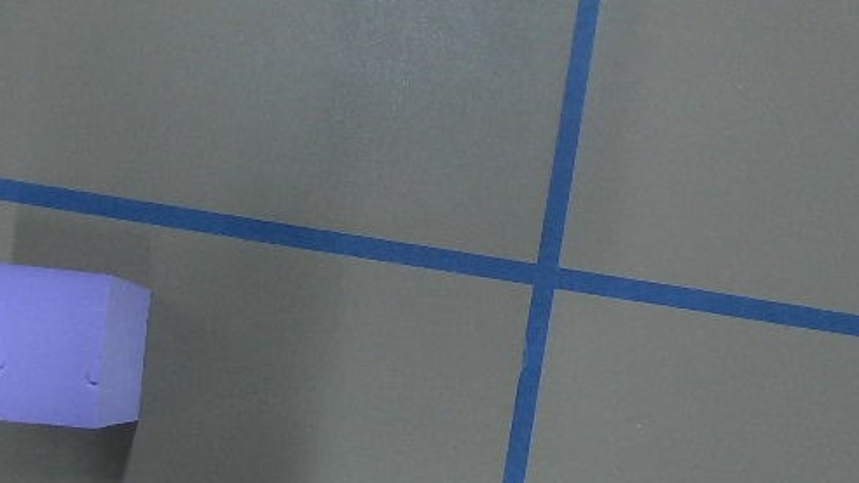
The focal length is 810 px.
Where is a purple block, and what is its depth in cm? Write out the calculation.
Location: (42, 342)
Edge pixels: (36, 423), (51, 269)
Size in the image = √((51 − 36)² + (423 − 269)²) = 155 px
Real size ≈ 6.0 cm
Distance from the camera = focal length × real size ÷ size in the image = 810 × 6.0 ÷ 155 = 31.4 cm
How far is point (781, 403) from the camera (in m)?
0.38
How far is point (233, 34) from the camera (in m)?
0.38
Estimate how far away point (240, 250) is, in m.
0.37
